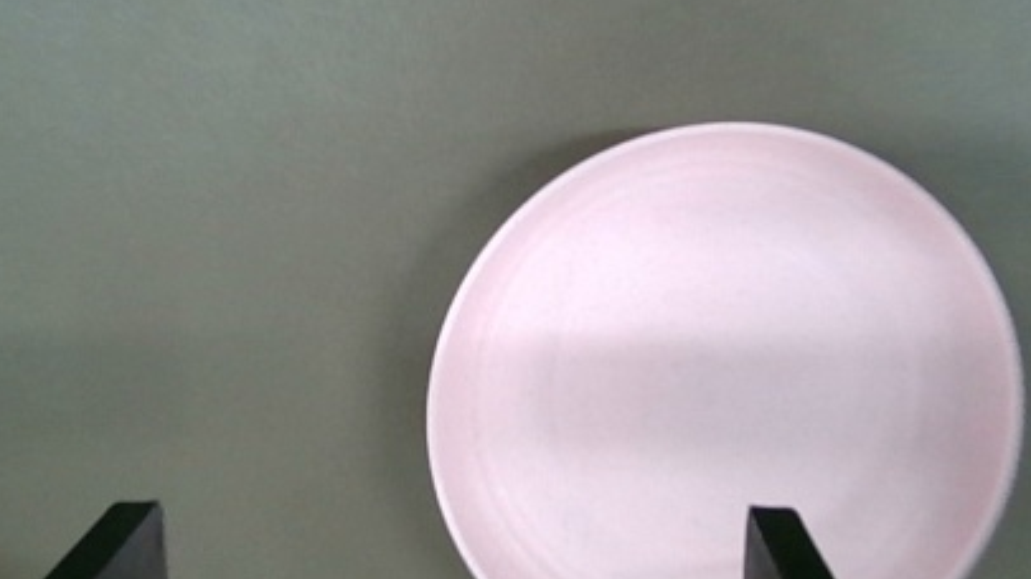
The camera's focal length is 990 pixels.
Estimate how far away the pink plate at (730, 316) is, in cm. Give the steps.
Real span ≈ 20.3 cm
Edge pixels: (447, 525), (994, 285)
Apparent span = √((994 − 447)² + (525 − 285)²) = 597 px
Depth = focal length × real span / apparent span = 990 × 20.3 / 597 = 33.7 cm
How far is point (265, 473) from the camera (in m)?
0.360
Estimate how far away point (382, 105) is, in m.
0.347
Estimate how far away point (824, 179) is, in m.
0.336
